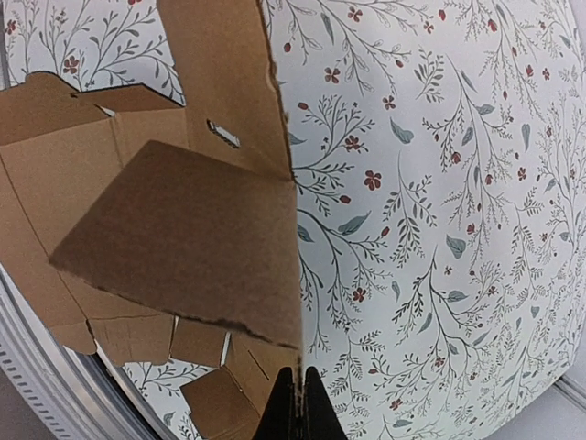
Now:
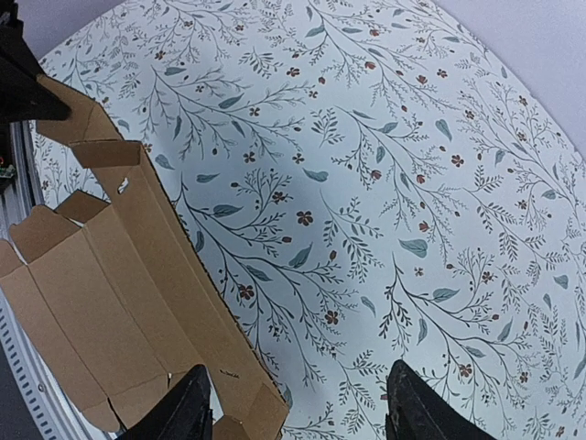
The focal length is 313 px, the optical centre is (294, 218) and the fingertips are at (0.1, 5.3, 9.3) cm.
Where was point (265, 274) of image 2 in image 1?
[308, 233]
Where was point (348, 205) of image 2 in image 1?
[419, 182]
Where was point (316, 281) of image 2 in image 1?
[358, 255]
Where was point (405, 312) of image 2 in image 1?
[421, 304]
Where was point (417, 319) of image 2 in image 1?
[427, 312]
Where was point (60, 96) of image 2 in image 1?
out of view
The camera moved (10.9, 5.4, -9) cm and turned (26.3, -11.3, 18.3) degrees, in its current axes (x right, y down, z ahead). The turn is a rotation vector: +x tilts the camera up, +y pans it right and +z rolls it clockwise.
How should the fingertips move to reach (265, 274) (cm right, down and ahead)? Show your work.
In image 1: (308, 233)
Lens distortion: small
Without the rotation = (308, 233) rotated by (-26.3, 11.3, -18.3) degrees = (408, 375)
Shift in x = 408 - 265 = 143 px
Pixels from centre = 408 - 294 = 114 px
Depth = (focal length * move right - pixels from centre * move ahead) / shift = (313 * 10.9 - 114 * (-9)) / 143 = (3411.7 - (-1026)) / 143 = 4437.7 / 143 = 31.0 cm
Right of the camera = (x - centre x) * depth / focal length = (265 - 294) * 31.0 / 313 = -2.9 cm
Down from the camera = (y - centre y) * depth / focal length = (274 - 218) * 31.0 / 313 = 5.5 cm
From the fingertips = (right, down, depth) - fingertips = (-2.9, 5.5, 31.0) - (0.1, 5.3, 9.3) = (-3.0, 0.2, 21.7) cm
Between the fingers? no
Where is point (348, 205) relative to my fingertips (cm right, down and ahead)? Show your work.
In image 1: (419, 182)
Lens distortion: small
Without the rotation = (419, 182) rotated by (-26.3, 11.3, -18.3) degrees = (506, 277)
Shift in x = 506 - 348 = 158 px
Pixels from centre = 506 - 294 = 212 px
Depth = (focal length * move right - pixels from centre * move ahead) / shift = (313 * 10.9 - 212 * (-9)) / 158 = (3411.7 - (-1908)) / 158 = 5319.7 / 158 = 33.7 cm
Right of the camera = (x - centre x) * depth / focal length = (348 - 294) * 33.7 / 313 = 5.8 cm
Down from the camera = (y - centre y) * depth / focal length = (205 - 218) * 33.7 / 313 = -1.4 cm
From the fingertips = (right, down, depth) - fingertips = (5.8, -1.4, 33.7) - (0.1, 5.3, 9.3) = (5.7, -6.7, 24.4) cm
Between the fingers? no
